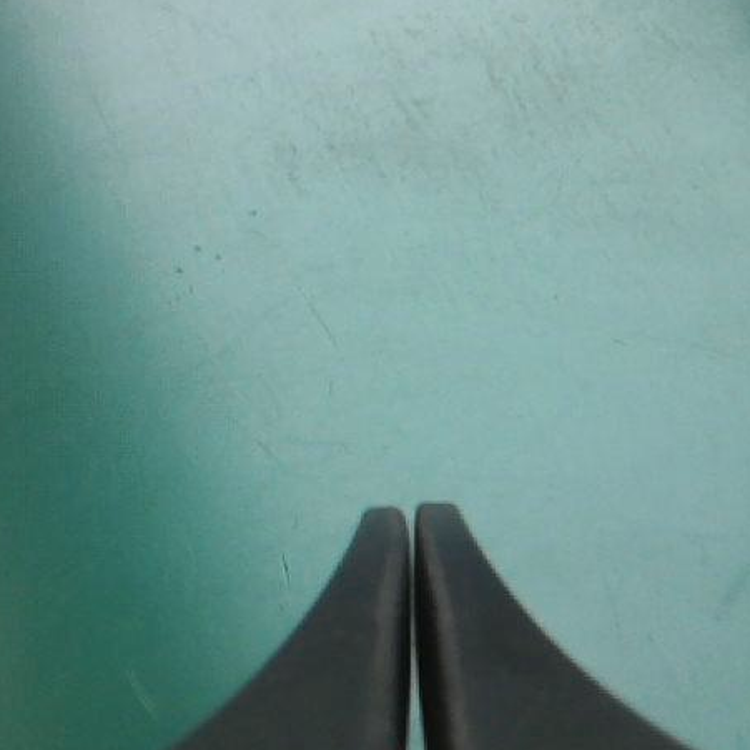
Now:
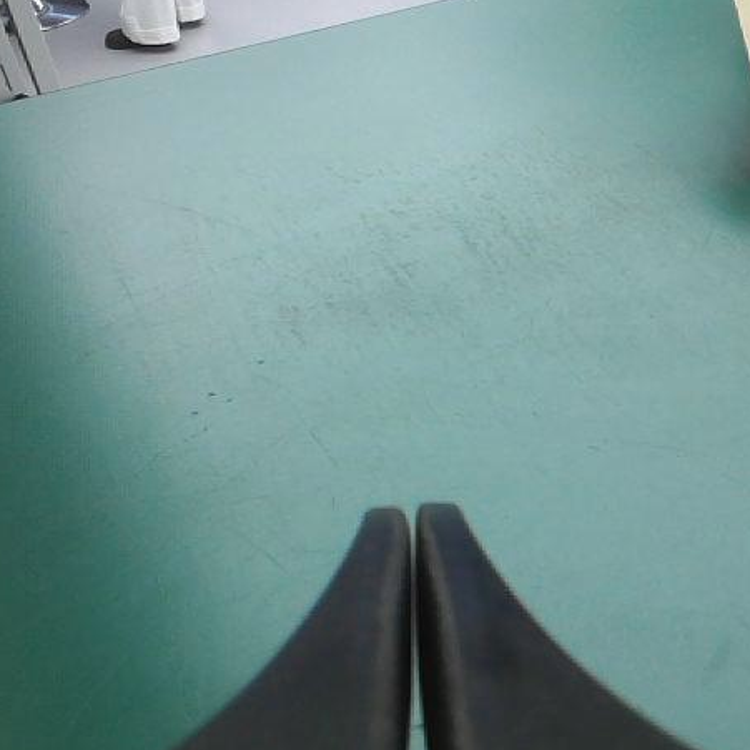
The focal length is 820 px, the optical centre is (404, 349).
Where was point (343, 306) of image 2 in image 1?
[347, 150]
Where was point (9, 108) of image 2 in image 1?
out of view
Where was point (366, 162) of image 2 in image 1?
out of view
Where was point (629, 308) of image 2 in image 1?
[671, 175]
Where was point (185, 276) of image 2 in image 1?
[165, 98]
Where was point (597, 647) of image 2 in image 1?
[607, 567]
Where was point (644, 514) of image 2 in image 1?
[667, 422]
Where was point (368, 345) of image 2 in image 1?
[375, 200]
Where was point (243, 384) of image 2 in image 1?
[233, 239]
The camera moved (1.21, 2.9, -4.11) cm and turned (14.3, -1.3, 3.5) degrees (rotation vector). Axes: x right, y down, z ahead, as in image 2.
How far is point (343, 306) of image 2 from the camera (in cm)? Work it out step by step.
In image 1: (347, 150)
Lens distortion: small
With the camera's turn undone = (347, 150) rotated by (-14.3, 1.3, -3.5) degrees = (362, 362)
Disparity in y = 362 - 306 = 56 px
Pixels from centre = 362 - 349 = 13 px
Depth = (focal length * move down - pixels from centre * move ahead) / disparity = (820 * 2.9 - 13 * (-4.11)) / 56 = (2378 - (-53.43)) / 56 = 2431.43 / 56 = 43.4 cm
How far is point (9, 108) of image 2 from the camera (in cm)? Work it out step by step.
In image 1: out of view, so can't triangulate
Estimated depth ≈ 65.5 cm
